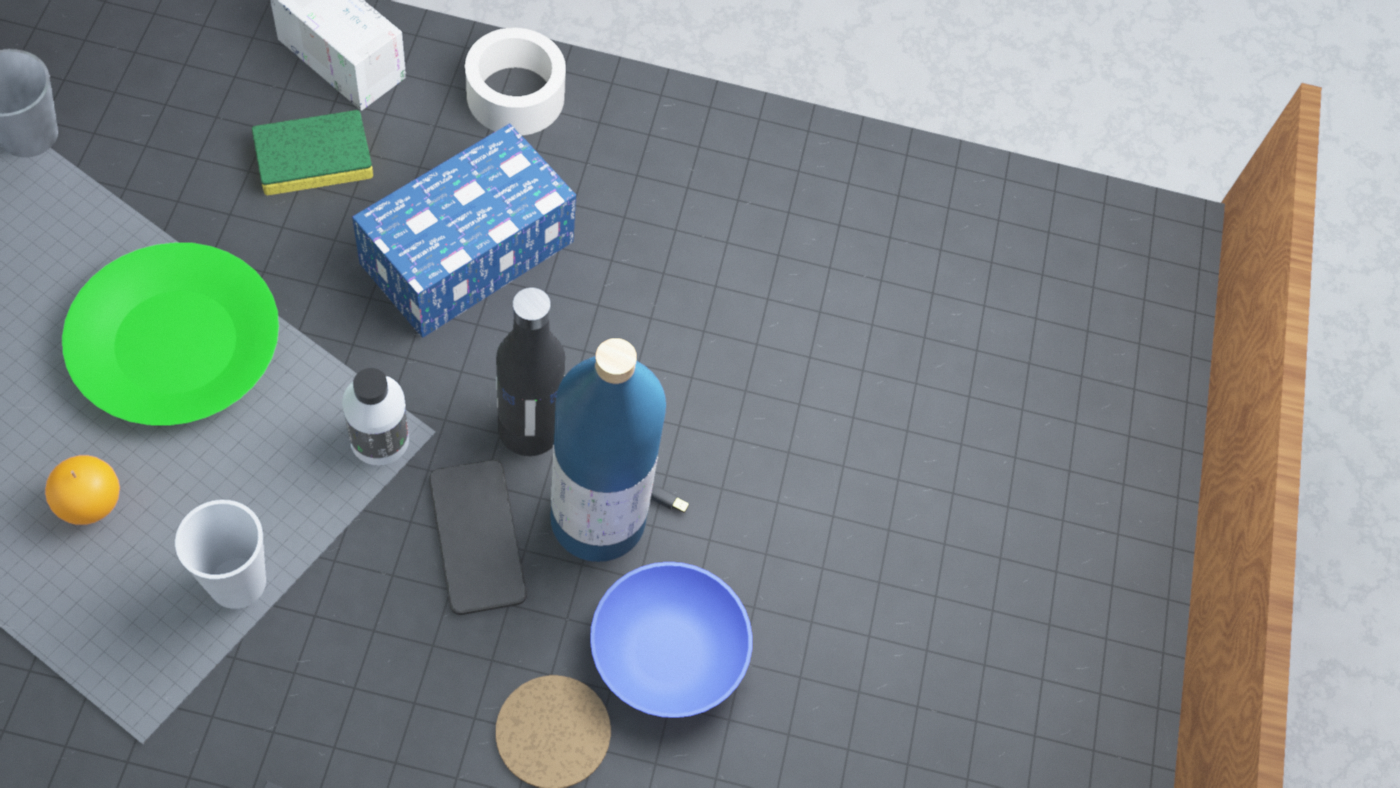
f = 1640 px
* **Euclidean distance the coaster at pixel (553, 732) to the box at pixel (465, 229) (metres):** 0.47
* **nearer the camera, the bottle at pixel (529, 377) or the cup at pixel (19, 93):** bottle
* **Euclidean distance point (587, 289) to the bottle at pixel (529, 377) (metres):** 0.24
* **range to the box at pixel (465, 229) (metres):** 1.55
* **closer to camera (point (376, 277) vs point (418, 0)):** point (376, 277)
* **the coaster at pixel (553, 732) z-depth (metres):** 1.42
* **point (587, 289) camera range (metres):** 1.63
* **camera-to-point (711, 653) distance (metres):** 1.46
